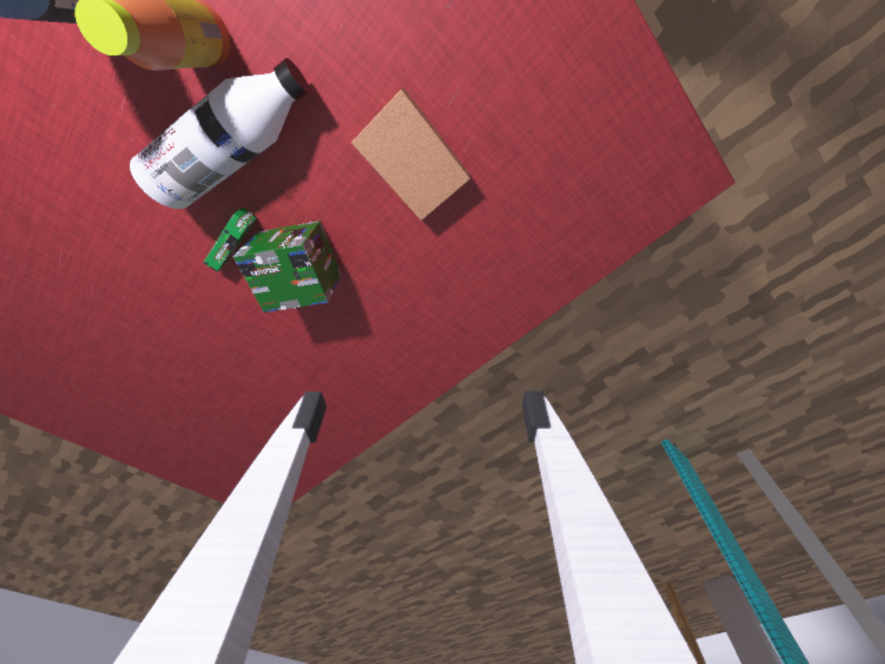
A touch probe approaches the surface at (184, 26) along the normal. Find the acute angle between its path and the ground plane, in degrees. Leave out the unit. 0
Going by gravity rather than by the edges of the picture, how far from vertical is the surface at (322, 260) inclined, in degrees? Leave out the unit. 0
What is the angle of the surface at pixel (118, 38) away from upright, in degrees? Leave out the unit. 90
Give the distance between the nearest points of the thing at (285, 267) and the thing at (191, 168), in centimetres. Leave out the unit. 6.1
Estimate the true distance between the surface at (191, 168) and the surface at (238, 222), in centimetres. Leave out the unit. 7.3
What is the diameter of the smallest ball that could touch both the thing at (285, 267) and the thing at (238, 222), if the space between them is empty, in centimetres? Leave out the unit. 0.9
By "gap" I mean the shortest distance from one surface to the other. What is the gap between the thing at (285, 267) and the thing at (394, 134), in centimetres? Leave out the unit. 9.8
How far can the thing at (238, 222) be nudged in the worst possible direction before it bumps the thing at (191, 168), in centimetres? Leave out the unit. 3.1
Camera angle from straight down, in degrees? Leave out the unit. 36
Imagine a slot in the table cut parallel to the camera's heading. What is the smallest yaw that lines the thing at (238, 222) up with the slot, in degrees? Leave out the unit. 43
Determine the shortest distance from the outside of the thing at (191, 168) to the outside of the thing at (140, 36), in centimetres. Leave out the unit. 1.7
